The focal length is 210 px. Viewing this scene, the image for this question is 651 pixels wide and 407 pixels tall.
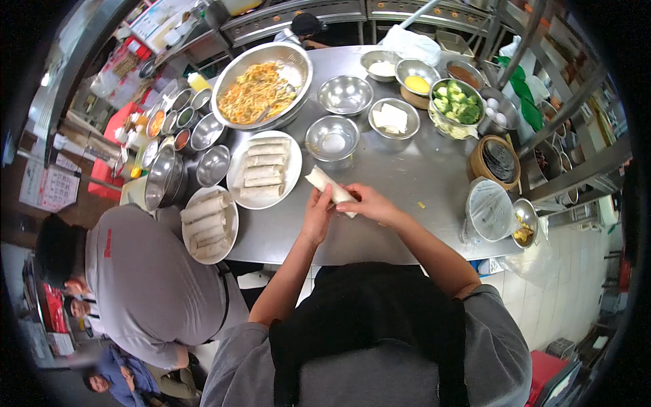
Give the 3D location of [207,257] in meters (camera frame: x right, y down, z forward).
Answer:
(-0.356, 0.145, 0.584)

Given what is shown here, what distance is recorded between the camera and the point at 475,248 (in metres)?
0.50

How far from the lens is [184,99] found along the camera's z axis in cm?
79.5

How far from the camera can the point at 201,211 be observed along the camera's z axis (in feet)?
1.81

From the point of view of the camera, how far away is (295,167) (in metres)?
0.59

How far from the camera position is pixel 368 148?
59.4cm

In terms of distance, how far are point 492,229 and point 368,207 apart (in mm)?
377

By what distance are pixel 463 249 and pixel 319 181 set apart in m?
0.45

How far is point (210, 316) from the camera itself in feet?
1.77

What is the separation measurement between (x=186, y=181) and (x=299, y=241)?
1.936 feet

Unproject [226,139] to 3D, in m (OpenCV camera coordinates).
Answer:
(-0.341, -0.264, 0.681)

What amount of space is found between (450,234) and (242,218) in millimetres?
618

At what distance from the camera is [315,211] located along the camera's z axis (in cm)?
44.7

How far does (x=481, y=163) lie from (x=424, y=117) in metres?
0.26

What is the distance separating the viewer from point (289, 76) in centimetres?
60.2

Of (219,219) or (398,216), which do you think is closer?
(398,216)

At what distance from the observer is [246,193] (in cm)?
59.4

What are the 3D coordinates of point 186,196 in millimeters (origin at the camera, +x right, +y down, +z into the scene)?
(-529, -59, 713)

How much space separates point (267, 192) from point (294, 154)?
137mm
